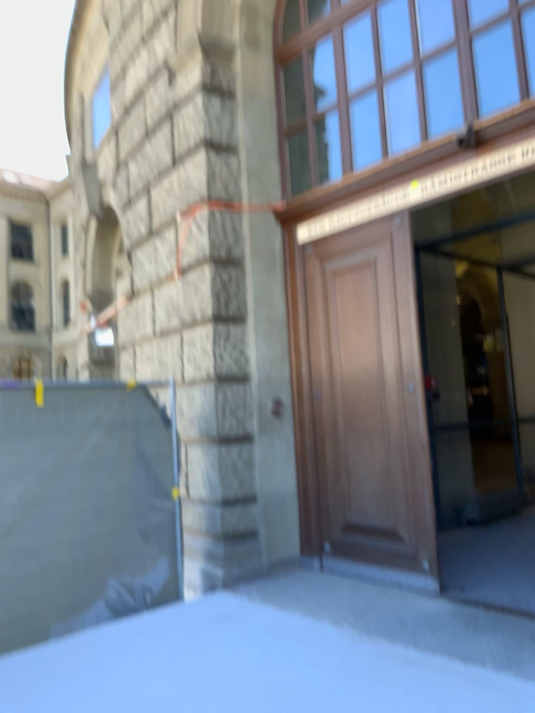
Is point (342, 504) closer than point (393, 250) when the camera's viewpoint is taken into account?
No

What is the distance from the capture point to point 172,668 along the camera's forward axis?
330 cm

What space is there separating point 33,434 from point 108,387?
26.3 inches

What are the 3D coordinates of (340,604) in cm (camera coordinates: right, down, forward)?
(49, 173, 418)

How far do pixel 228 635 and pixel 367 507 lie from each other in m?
1.54

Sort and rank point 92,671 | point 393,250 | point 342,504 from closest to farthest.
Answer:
1. point 92,671
2. point 393,250
3. point 342,504

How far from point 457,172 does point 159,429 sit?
298 cm

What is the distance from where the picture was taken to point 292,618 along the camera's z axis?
3977 millimetres

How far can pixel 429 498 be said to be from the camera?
4426mm

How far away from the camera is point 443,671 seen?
3.04 m

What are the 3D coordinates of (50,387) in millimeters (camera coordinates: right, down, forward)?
(-1569, 235, 4332)

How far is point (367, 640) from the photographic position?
350 cm

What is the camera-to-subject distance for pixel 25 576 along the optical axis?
428 centimetres

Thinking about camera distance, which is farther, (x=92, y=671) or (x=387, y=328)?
(x=387, y=328)

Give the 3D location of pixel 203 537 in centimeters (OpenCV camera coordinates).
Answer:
(-54, 151, 499)

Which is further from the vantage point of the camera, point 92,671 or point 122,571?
point 122,571

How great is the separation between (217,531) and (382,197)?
2972 millimetres

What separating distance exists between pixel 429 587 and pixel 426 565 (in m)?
0.15

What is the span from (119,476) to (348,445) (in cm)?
184

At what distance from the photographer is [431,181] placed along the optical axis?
14.2 ft

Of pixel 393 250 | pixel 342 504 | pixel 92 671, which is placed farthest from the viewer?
pixel 342 504

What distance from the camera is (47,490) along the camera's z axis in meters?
4.36

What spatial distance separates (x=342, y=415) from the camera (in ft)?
16.3
